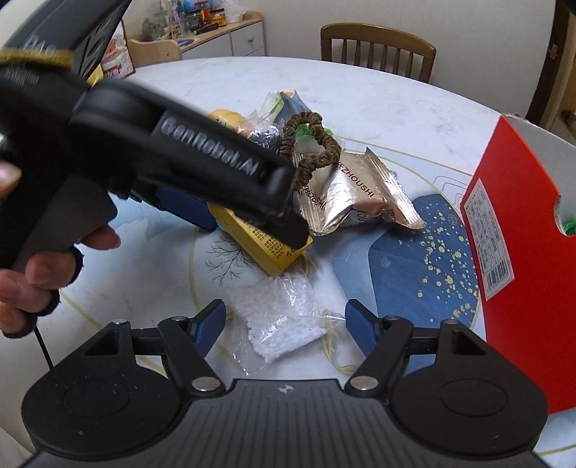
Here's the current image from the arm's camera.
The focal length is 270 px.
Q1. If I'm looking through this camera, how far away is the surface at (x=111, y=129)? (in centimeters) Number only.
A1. 6

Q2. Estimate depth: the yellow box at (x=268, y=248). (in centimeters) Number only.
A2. 17

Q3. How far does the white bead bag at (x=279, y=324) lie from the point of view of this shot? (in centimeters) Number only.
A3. 17

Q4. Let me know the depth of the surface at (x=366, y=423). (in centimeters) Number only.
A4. 4

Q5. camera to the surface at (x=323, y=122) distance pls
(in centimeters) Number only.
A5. 32

